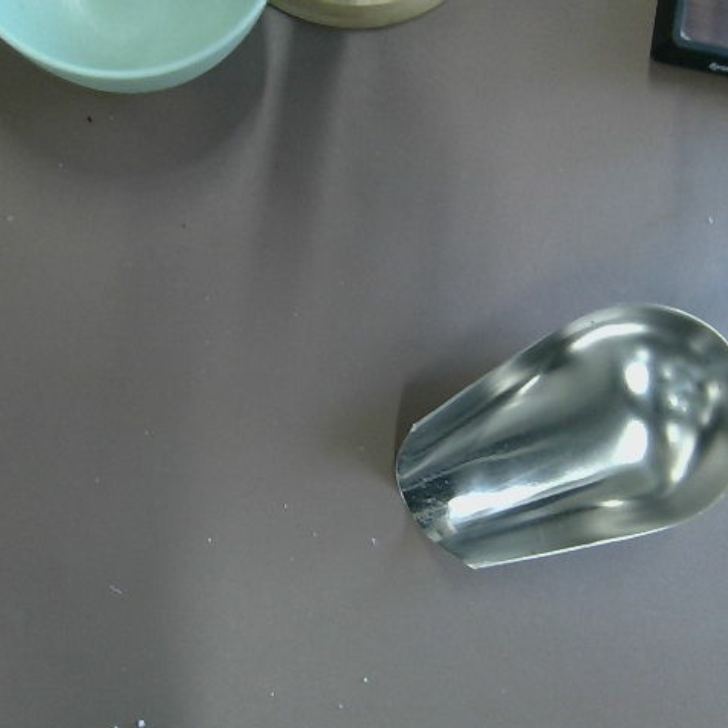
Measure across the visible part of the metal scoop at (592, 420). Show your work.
Real span ≈ 9.8 cm
Edge pixels: (569, 326), (622, 538)
Span in pixels = sqrt((622 - 569)^2 + (538 - 326)^2) = 219 px
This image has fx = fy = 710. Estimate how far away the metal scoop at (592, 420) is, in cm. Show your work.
Depth = focal length * real span / span in pixels = 710 * 9.8 / 219 = 31.8 cm
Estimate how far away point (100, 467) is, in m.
0.319
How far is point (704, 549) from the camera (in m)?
0.337
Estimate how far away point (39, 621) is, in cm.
31.4
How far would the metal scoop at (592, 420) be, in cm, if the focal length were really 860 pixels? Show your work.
Depth = focal length * real span / span in pixels = 860 * 9.8 / 219 = 38.5 cm
